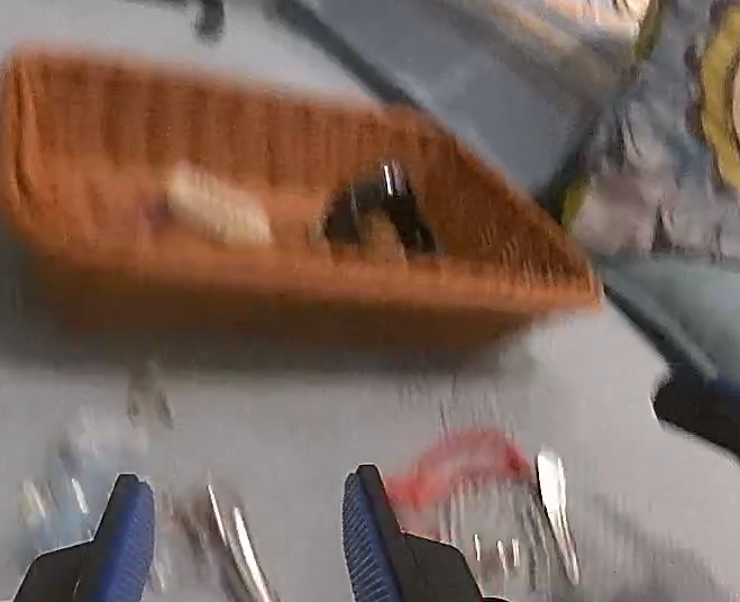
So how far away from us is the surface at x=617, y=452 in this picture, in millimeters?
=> Its depth is about 350 mm.
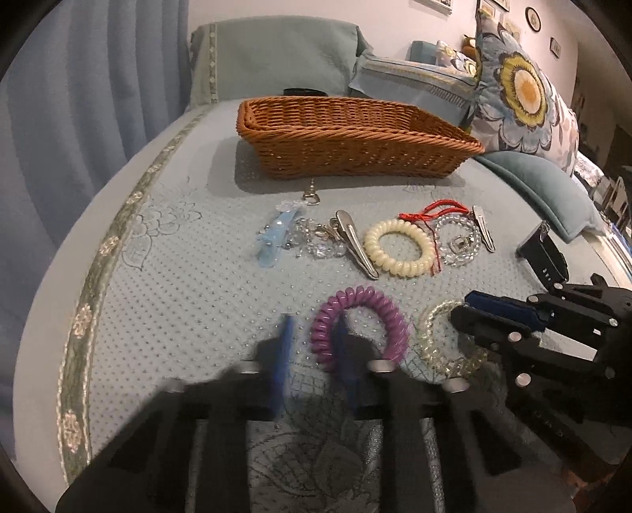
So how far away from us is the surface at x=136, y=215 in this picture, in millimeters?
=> Its depth is about 198 mm.
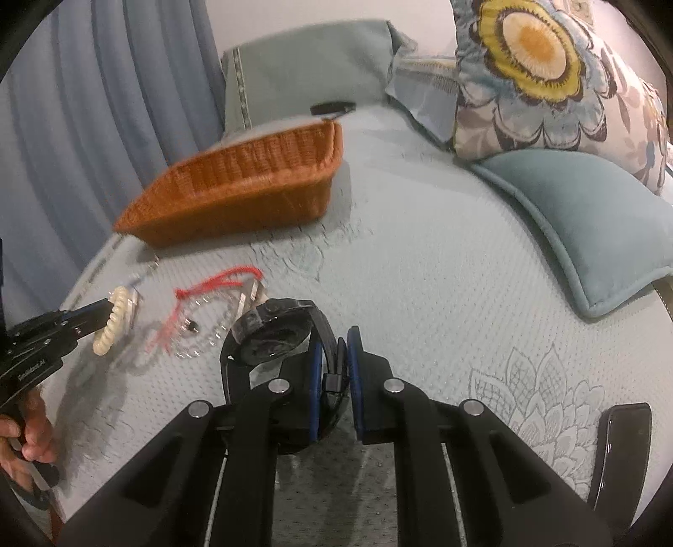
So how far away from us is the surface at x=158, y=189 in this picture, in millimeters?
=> Its depth is about 311 mm.
